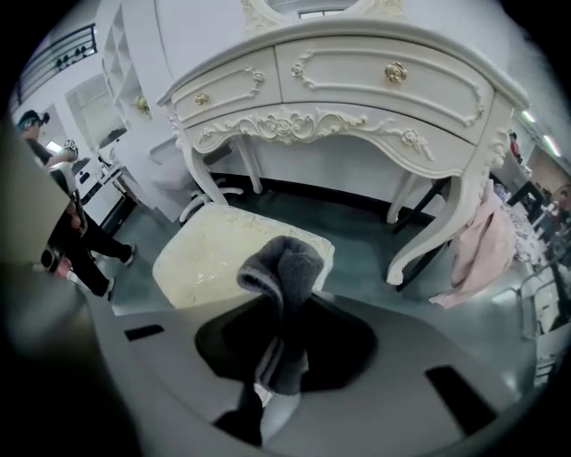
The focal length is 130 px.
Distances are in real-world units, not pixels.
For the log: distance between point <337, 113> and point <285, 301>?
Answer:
In the real scene, point <337, 113> and point <285, 301> are separated by 30.0 cm, point to point.
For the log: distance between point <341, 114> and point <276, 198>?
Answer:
In the real scene, point <341, 114> and point <276, 198> are separated by 82.5 cm, point to point.
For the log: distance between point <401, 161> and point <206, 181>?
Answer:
In the real scene, point <401, 161> and point <206, 181> are separated by 72.1 cm, point to point.
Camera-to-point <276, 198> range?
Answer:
Measured from the camera, point <276, 198> is 100.1 cm away.
